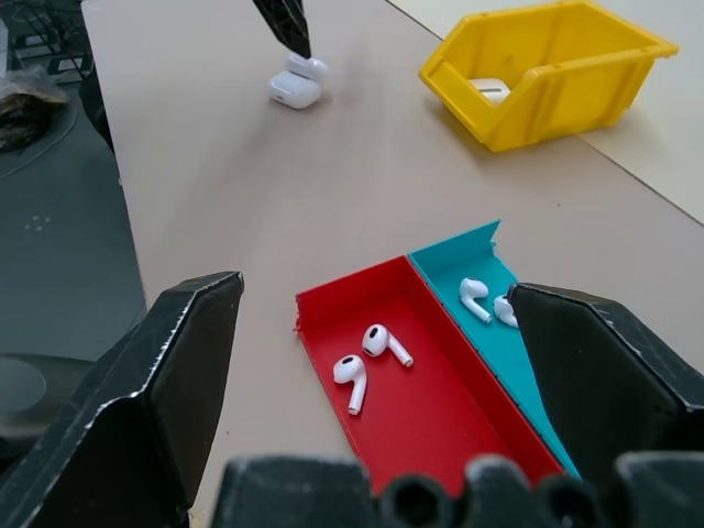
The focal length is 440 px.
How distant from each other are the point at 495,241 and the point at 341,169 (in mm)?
137

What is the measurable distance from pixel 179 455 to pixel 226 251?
24.9 centimetres

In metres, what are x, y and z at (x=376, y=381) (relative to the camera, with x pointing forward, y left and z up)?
(0.238, -0.016, -0.064)

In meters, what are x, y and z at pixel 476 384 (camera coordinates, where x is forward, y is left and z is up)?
(0.223, -0.067, -0.062)

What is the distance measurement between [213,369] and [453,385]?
0.183 meters

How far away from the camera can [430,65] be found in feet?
1.311

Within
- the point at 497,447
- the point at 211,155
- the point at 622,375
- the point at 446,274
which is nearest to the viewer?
the point at 622,375

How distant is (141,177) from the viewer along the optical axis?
0.359m

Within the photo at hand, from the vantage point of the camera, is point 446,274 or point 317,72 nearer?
point 446,274

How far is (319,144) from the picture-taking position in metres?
0.384

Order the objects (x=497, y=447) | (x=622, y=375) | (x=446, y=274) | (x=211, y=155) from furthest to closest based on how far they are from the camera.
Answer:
1. (x=211, y=155)
2. (x=446, y=274)
3. (x=497, y=447)
4. (x=622, y=375)

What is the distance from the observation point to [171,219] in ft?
1.063

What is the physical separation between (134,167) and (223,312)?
337 millimetres

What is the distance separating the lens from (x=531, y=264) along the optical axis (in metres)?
0.291

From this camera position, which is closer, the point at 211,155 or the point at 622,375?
the point at 622,375

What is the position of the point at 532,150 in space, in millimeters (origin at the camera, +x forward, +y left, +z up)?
(373, -161, 99)

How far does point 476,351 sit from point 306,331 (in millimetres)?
98

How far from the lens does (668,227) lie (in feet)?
1.020

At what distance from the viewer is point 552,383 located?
0.084 meters

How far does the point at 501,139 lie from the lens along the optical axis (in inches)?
13.97

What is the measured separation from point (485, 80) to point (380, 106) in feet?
0.336

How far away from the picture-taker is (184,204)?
0.335 meters

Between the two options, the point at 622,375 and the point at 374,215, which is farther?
the point at 374,215
